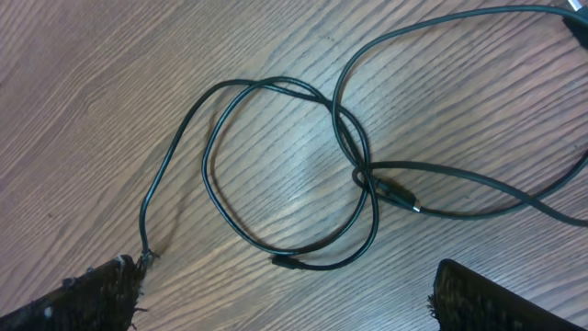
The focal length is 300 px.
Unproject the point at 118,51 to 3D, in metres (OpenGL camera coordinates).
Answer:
(-0.175, 0.115, -0.301)

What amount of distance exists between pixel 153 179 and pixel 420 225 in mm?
257

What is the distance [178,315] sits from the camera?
0.31 meters

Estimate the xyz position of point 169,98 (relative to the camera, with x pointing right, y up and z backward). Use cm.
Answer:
(-12.0, 6.4, -29.2)

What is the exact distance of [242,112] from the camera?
27.5 centimetres

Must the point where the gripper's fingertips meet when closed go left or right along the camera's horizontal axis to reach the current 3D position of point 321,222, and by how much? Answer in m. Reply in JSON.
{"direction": "right", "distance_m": 0.027}

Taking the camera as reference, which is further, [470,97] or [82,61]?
[82,61]

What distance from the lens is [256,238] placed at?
283 millimetres

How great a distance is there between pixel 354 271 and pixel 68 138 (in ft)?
1.09

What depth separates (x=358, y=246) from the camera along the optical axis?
26.0cm

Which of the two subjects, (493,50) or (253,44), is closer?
(493,50)

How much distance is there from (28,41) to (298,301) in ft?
1.32

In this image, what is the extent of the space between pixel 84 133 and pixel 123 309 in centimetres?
30.5

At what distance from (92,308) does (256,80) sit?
22.6cm

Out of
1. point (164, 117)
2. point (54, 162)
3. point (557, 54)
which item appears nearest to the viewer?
point (557, 54)

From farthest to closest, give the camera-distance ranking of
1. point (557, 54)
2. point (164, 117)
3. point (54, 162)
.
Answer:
point (54, 162), point (164, 117), point (557, 54)

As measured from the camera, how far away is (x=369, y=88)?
245 mm

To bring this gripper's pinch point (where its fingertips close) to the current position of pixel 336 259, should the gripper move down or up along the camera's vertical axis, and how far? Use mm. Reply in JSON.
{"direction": "down", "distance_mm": 50}

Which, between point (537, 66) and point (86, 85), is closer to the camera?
point (537, 66)

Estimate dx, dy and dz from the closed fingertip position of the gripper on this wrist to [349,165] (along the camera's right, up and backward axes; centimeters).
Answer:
(5.0, 3.3, -16.1)

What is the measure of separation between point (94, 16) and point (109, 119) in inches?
4.22

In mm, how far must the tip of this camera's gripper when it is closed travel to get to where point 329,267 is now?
159

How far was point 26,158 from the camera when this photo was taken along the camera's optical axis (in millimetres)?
346

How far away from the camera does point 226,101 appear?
0.910 feet

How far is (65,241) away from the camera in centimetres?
34.2

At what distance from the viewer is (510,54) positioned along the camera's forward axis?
0.719 ft

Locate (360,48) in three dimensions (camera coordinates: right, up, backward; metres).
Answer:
(0.056, 0.093, -0.240)
